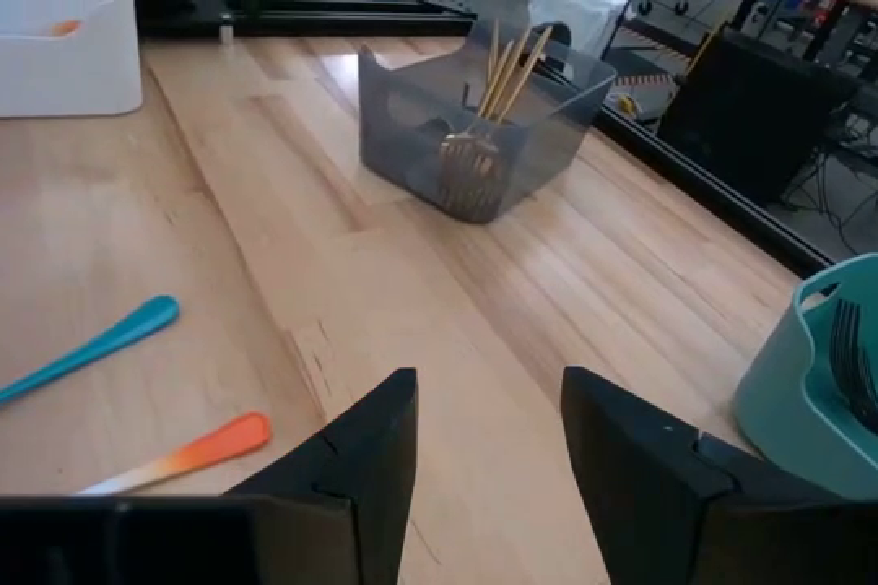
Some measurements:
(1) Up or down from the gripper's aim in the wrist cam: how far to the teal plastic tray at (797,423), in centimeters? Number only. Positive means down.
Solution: +8.7
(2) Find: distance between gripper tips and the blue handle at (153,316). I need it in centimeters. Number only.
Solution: 21.9
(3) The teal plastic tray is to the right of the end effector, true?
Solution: Yes.
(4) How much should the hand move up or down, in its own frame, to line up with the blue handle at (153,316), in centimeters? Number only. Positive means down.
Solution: +4.6
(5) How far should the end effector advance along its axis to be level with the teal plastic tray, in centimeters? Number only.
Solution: 11.3
